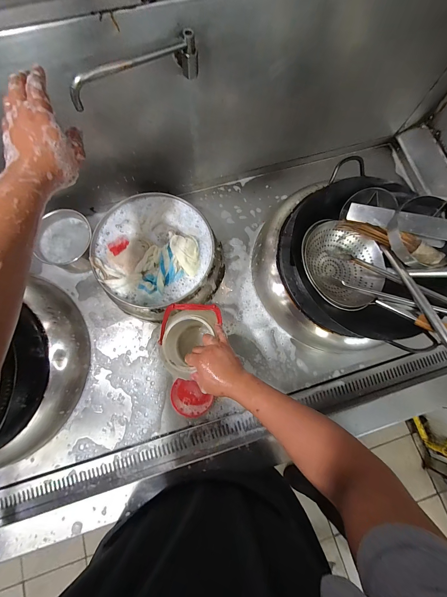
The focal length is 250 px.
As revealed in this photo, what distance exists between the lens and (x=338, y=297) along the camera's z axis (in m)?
0.666

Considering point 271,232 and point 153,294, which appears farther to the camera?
point 271,232

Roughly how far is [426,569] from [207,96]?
0.843 m

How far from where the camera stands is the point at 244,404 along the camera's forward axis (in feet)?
1.548

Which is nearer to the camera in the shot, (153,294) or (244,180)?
(153,294)

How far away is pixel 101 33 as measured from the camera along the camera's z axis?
0.457 metres

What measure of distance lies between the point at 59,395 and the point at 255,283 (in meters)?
0.643

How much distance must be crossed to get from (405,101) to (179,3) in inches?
30.11

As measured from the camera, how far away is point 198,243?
703 mm

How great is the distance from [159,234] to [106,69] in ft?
1.163

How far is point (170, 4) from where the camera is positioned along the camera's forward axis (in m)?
0.427

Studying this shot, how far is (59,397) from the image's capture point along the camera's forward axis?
2.190 ft

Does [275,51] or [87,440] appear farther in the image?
[87,440]

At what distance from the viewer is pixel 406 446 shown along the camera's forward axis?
1396 mm

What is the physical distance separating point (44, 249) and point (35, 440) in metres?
0.536

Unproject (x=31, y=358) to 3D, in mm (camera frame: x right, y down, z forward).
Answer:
(-488, 152, 629)

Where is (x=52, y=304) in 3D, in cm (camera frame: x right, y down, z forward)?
(-48.5, 1.8, 70.3)

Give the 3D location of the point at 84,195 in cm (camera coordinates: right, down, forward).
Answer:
(-43.5, -32.1, 77.6)

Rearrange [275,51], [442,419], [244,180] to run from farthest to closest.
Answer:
[442,419] > [244,180] > [275,51]

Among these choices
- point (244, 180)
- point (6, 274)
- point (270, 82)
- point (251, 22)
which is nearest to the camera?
point (6, 274)

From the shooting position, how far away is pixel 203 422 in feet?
2.397

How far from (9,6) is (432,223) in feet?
2.957

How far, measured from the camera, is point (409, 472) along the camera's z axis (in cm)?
137.9
